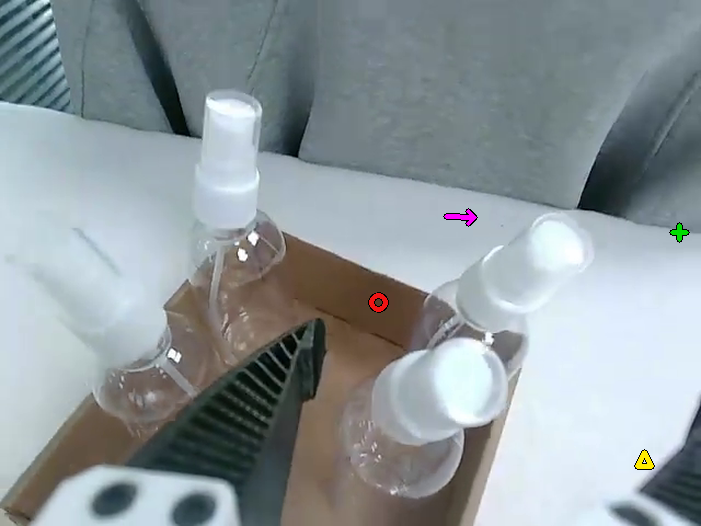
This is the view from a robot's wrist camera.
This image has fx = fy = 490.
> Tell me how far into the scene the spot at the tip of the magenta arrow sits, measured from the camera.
Approx. 33.5 centimetres
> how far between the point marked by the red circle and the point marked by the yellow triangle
Approx. 15.2 centimetres
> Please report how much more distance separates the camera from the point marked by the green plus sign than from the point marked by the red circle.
Approx. 7.6 centimetres
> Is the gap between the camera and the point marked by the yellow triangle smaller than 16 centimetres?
No
